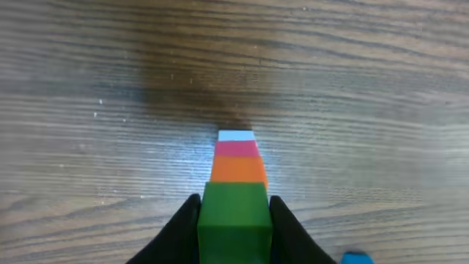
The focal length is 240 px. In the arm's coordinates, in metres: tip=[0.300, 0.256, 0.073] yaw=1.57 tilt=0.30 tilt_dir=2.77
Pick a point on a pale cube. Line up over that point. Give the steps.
Pale cube: at (236, 136)
Where the gripper would land: (235, 205)
Error right in the picture ≈ 0.004 m
Error up in the picture ≈ 0.004 m
Picture right, in the arm's axes = (cos(yaw), sin(yaw)) = (cos(1.57), sin(1.57)) = (0.001, 1.000)
Picture up, in the arm's axes = (-sin(yaw), cos(yaw)) = (-1.000, 0.001)
Move = error right × picture right + error up × picture up = 0.004 × (0.001, 1.000) + 0.004 × (-1.000, 0.001) = (-0.004, 0.004) m
Target = tip + move = (0.300, 0.256) + (-0.004, 0.004) = (0.296, 0.260) m
Length of the move = √((-0.004)² + 0.004²) = 0.006 m
Already lined up (within 0.02 m)? 0.006 < 0.02, so yes
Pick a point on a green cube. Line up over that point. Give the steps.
Green cube: at (234, 213)
Where the gripper would land: (235, 205)
Error right in the picture ≈ -0.001 m
Error up in the picture ≈ 0.004 m
Picture right, in the arm's axes = (cos(yaw), sin(yaw)) = (cos(1.57), sin(1.57)) = (0.001, 1.000)
Picture up, in the arm's axes = (-sin(yaw), cos(yaw)) = (-1.000, 0.001)
Move = error right × picture right + error up × picture up = -0.001 × (0.001, 1.000) + 0.004 × (-1.000, 0.001) = (-0.004, -0.001) m
Target = tip + move = (0.300, 0.256) + (-0.004, -0.001) = (0.296, 0.255) m
Length of the move = √((-0.004)² + (-0.001)²) = 0.004 m
Already lined up (within 0.02 m)? 0.004 < 0.02, so yes
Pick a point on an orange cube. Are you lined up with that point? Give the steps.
Orange cube: at (239, 170)
Where the gripper would land: (235, 205)
Error right in the picture ≈ 0.003 m
Error up in the picture ≈ 0.004 m
Picture right, in the arm's axes = (cos(yaw), sin(yaw)) = (cos(1.57), sin(1.57)) = (0.001, 1.000)
Picture up, in the arm's axes = (-sin(yaw), cos(yaw)) = (-1.000, 0.001)
Move = error right × picture right + error up × picture up = 0.003 × (0.001, 1.000) + 0.004 × (-1.000, 0.001) = (-0.004, 0.003) m
Target = tip + move = (0.300, 0.256) + (-0.004, 0.003) = (0.296, 0.259) m
Length of the move = √((-0.004)² + 0.003²) = 0.005 m
Lined up (within 0.02 m)? 0.005 < 0.02, so yes
